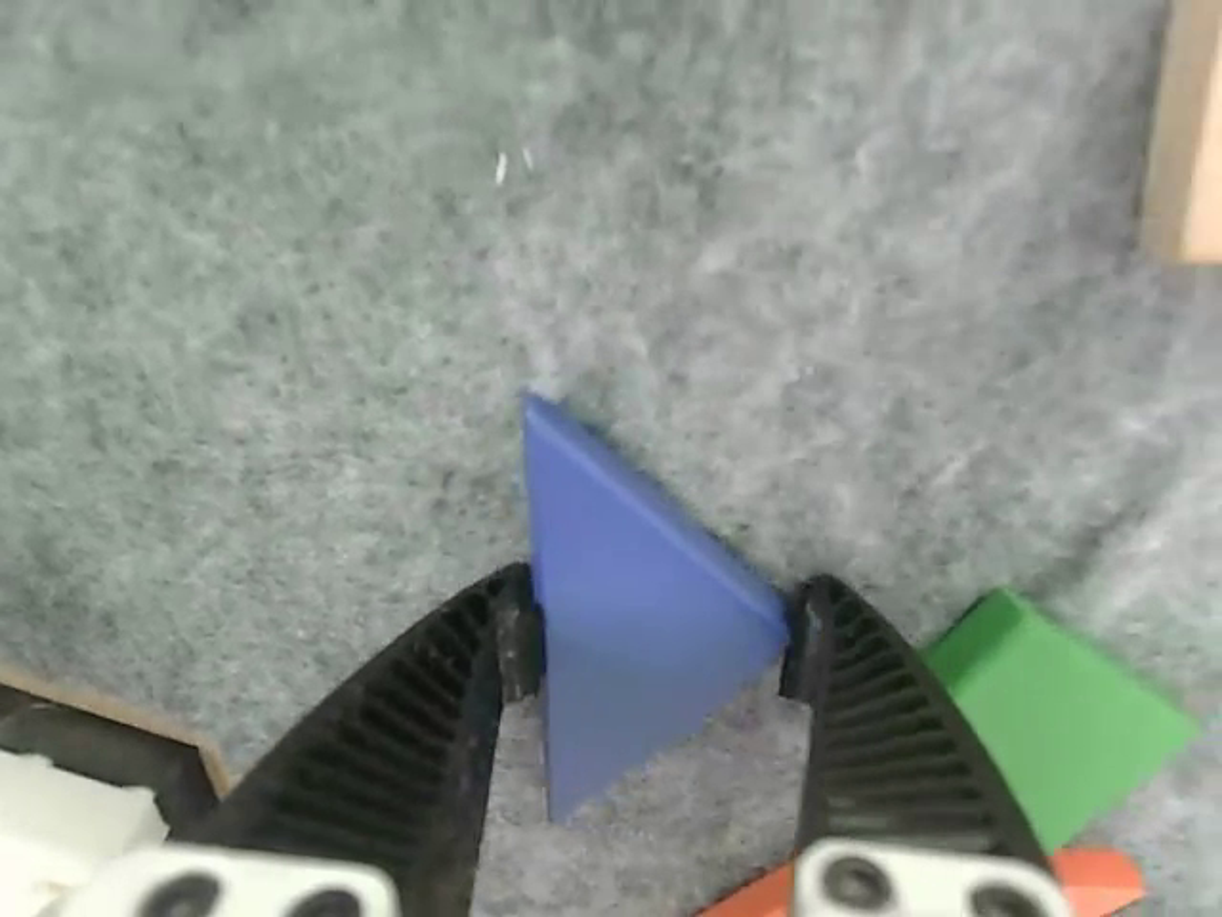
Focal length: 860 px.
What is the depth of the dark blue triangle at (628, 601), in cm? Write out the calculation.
True size ≈ 3.0 cm
Opposite edges: (541, 608), (773, 590)
Size in the image = √((773 − 541)² + (608 − 590)²) = 233 px
Depth = focal length × true size / size in the image = 860 × 3.0 / 233 = 11.1 cm
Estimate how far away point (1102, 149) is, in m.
0.092
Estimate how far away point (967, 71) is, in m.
0.089
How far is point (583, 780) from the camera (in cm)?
12.5
